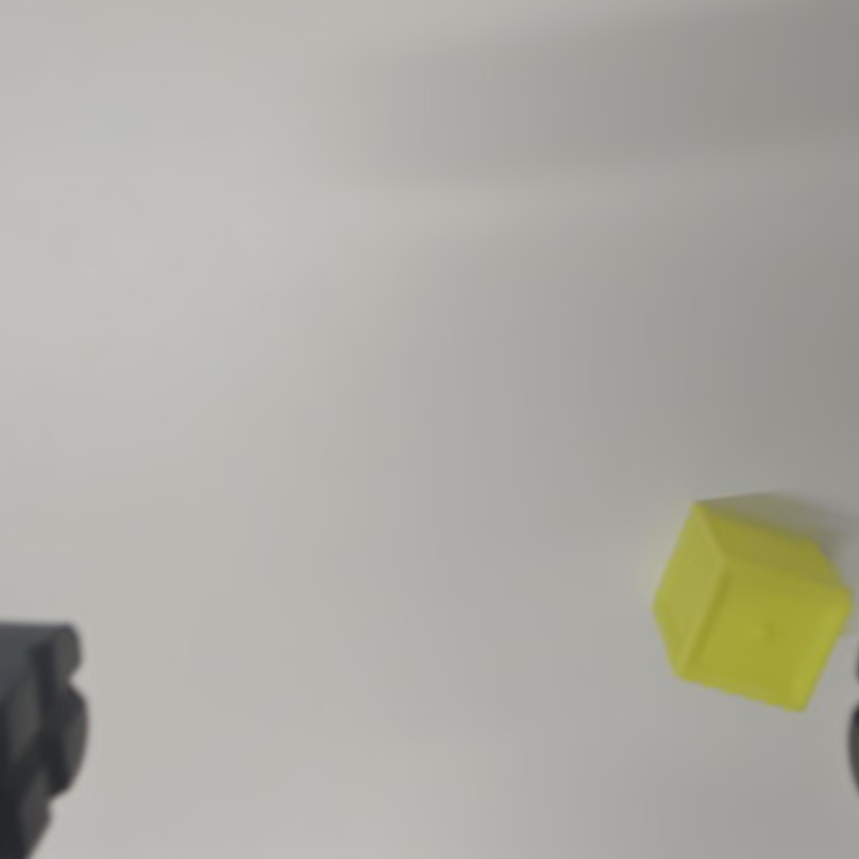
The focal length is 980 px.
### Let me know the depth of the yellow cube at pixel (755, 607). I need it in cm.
roughly 37.6 centimetres

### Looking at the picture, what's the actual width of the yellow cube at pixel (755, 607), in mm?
roughly 72 millimetres

